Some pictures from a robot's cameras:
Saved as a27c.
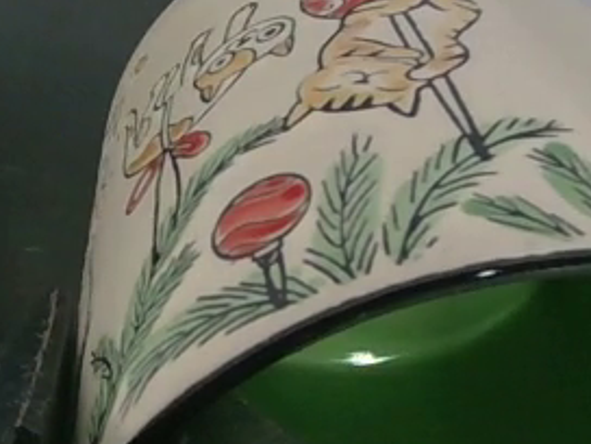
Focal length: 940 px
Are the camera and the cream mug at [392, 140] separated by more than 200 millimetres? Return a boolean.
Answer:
False
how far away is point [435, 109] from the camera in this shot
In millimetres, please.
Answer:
I'd estimate 100 millimetres.
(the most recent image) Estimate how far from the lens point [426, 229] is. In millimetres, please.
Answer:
I'd estimate 86 millimetres.
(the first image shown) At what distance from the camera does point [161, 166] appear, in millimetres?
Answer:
Its depth is about 112 millimetres.
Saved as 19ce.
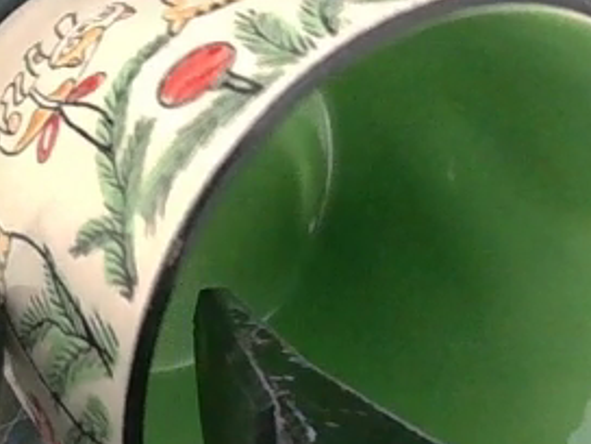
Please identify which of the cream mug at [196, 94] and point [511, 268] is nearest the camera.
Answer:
Should be the cream mug at [196, 94].
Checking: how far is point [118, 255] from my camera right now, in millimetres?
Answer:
Roughly 113 millimetres.
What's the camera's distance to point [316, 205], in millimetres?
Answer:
Approximately 207 millimetres.
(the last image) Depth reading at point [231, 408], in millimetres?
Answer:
It's roughly 111 millimetres from the lens.
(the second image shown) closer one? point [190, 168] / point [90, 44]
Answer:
Point [190, 168] is nearer.
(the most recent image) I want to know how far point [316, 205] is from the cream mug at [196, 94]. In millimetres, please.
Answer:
Close to 93 millimetres.
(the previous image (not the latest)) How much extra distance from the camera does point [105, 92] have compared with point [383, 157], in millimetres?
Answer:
Just about 233 millimetres.
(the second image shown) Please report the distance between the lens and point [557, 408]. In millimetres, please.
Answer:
It's roughly 167 millimetres from the lens.
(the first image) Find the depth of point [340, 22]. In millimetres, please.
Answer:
About 117 millimetres.
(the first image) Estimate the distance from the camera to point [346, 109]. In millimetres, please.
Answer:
It's roughly 103 millimetres from the lens.
